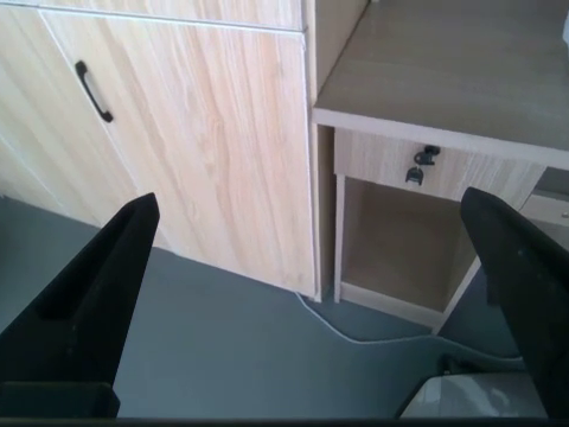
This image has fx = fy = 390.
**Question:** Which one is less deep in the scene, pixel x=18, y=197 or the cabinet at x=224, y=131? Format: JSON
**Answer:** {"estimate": "cabinet at x=224, y=131"}

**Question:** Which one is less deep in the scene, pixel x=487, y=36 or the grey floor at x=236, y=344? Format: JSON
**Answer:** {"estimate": "pixel x=487, y=36"}

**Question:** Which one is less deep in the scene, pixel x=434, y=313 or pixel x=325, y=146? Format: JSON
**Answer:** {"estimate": "pixel x=325, y=146"}

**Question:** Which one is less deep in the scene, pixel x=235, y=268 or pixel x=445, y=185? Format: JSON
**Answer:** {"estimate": "pixel x=445, y=185"}

